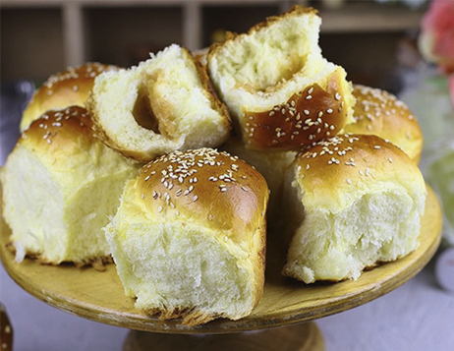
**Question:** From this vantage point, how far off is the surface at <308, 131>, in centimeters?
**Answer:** Maybe 44.9 centimeters.

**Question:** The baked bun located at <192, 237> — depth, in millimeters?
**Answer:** Roughly 403 millimeters.

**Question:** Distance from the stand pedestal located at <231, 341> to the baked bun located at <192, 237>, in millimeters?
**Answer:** Approximately 116 millimeters.

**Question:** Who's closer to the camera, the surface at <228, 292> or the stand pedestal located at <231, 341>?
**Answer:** Should be the surface at <228, 292>.

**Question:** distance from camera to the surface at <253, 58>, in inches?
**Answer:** Approximately 18.4 inches.

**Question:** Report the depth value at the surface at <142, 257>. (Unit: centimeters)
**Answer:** Maybe 41.2 centimeters.

